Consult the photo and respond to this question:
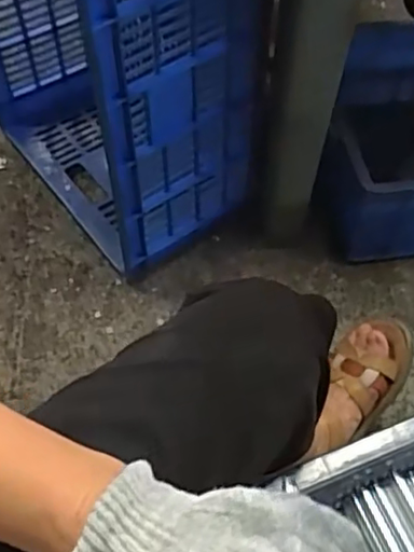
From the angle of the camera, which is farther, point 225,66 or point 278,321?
point 225,66

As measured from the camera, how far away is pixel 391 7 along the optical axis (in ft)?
4.893

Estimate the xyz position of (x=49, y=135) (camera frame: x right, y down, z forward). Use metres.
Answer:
(-0.273, -0.244, 1.197)

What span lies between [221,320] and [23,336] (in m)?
0.634

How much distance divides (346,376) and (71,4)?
2.508ft

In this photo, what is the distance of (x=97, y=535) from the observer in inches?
10.39

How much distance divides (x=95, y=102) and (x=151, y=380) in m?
0.965

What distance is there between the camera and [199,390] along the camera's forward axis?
0.402 m

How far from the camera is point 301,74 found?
811 millimetres

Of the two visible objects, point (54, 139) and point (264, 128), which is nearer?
point (264, 128)

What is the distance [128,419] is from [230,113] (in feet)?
1.922

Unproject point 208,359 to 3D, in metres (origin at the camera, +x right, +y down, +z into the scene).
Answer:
(0.001, 0.051, 0.409)

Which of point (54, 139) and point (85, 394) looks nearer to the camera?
point (85, 394)

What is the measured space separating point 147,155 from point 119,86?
119mm

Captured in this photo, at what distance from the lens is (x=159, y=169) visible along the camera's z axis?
2.870 ft

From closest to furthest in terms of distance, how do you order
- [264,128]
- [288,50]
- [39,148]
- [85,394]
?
1. [85,394]
2. [288,50]
3. [264,128]
4. [39,148]

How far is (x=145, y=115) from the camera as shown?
78.9 centimetres

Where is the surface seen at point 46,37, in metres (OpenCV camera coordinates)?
(-0.270, -0.405, 1.172)

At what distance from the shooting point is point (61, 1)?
1126 mm

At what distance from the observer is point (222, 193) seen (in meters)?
1.009

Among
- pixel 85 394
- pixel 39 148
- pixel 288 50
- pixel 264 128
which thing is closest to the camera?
pixel 85 394

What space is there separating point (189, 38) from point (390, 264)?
0.490 metres

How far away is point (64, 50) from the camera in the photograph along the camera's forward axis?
47.33 inches
